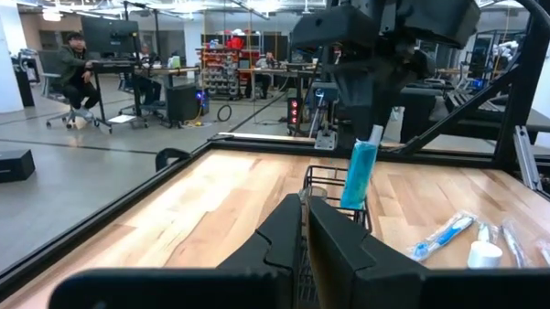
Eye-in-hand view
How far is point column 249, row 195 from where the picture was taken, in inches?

Depth: 20.1 in.

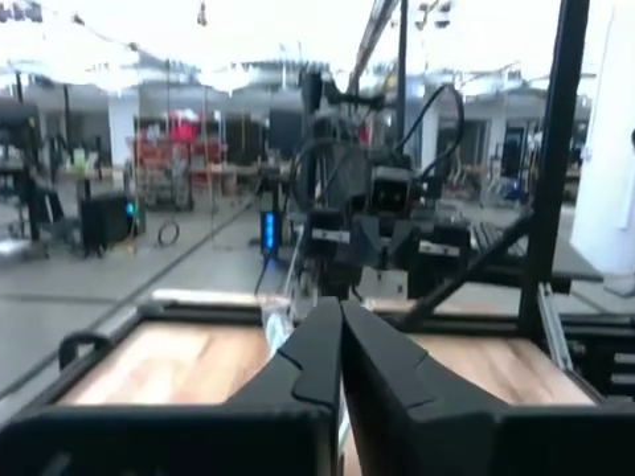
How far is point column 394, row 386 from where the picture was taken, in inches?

Depth: 2.5 in.

